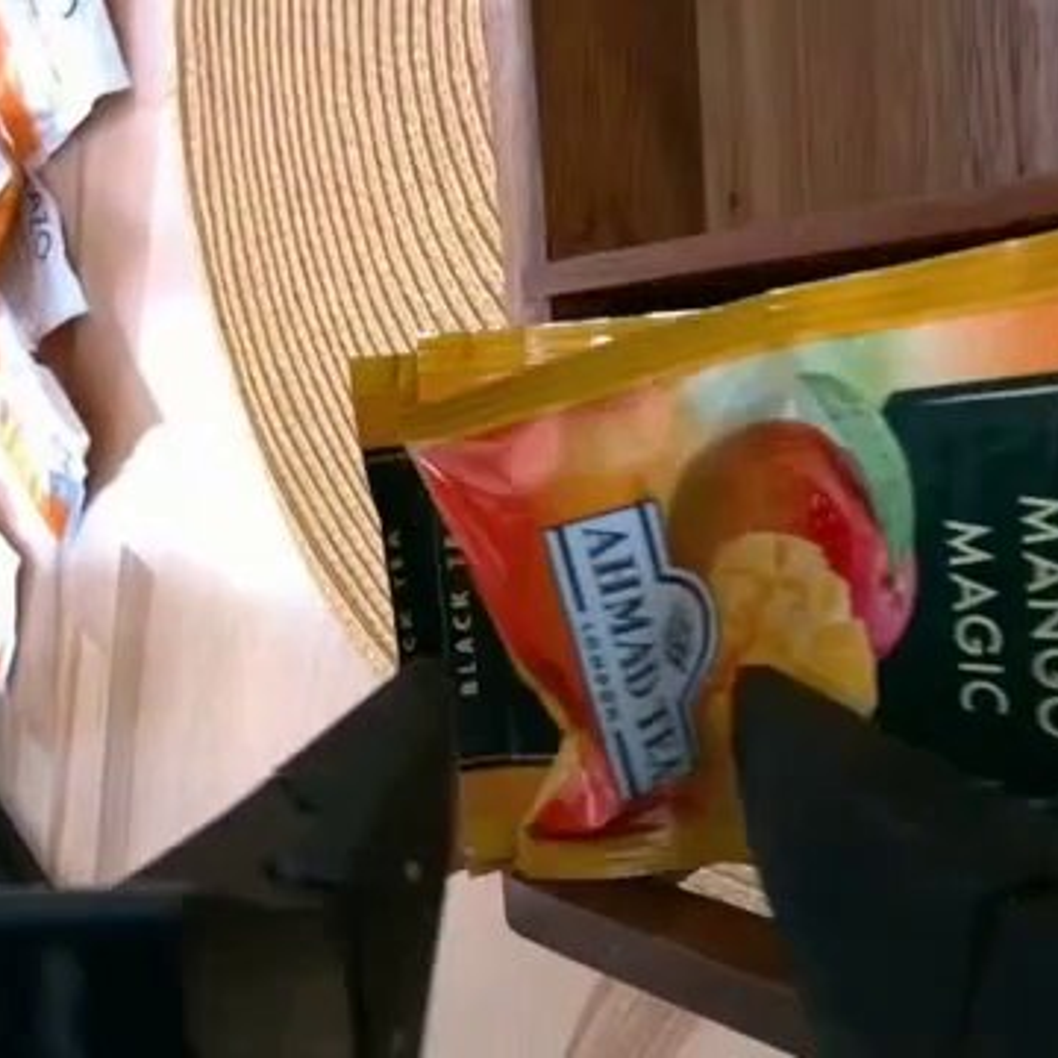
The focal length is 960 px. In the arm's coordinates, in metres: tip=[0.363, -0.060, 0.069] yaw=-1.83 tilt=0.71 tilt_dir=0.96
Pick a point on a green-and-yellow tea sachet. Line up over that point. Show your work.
Green-and-yellow tea sachet: pixel (806, 559)
Spot straight below the gripper: (608, 705)
Gap right in the picture ≈ 0.020 m
Gap up in the picture ≈ 0.018 m
Picture right, in the arm's axes = (cos(yaw), sin(yaw)) = (cos(-1.83), sin(-1.83)) = (-0.256, -0.967)
Picture up, in the arm's axes = (-sin(yaw), cos(yaw)) = (0.967, -0.256)
Move = gap right · picture right + gap up · picture up = 0.020 · (-0.256, -0.967) + 0.018 · (0.967, -0.256) = (0.012, -0.024) m
New position = tip + move = (0.363, -0.060) + (0.012, -0.024) = (0.375, -0.084) m
Length of the move = √(0.012² + (-0.024)²) = 0.027 m
Already lined up (within 0.02 m)? 0.027 ≥ 0.02, so no
